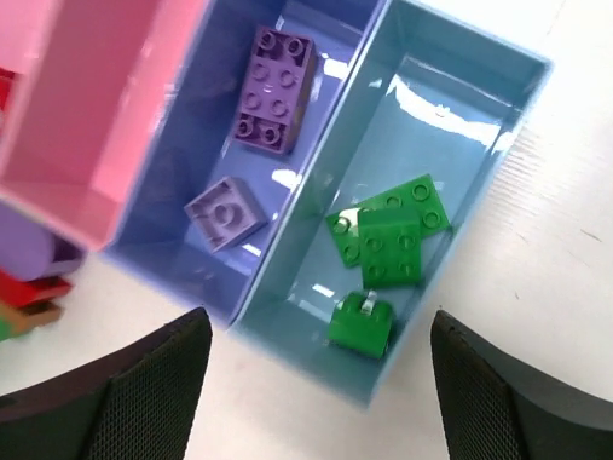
> Where is the purple brick located at x=283, y=58 relative to the smaller green brick located at x=391, y=231 in the image, left or right?
A: right
B: left
B: left
> Vertically in the image, from the purple brick located at x=283, y=58 to the smaller green brick located at x=391, y=231: up or down?
A: down
B: up
A: down
> Do the gripper's fingertips sit within 50 centimetres of the dark blue bin located at x=331, y=7, measured in a straight line?
A: Yes
B: No
A: Yes
